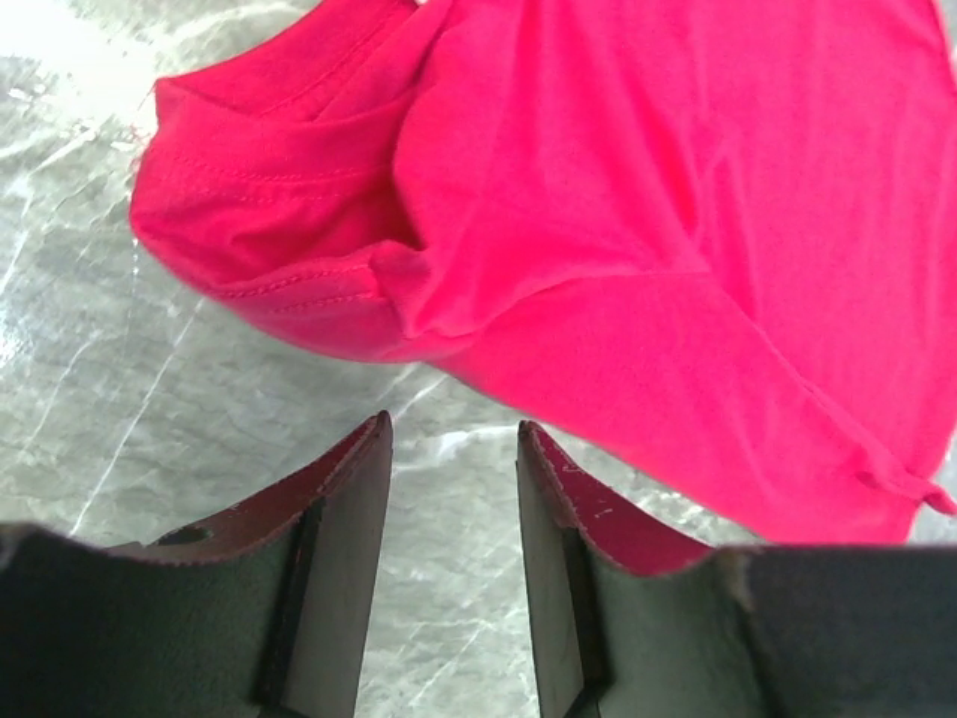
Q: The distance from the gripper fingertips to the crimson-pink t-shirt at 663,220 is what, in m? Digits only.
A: 0.167
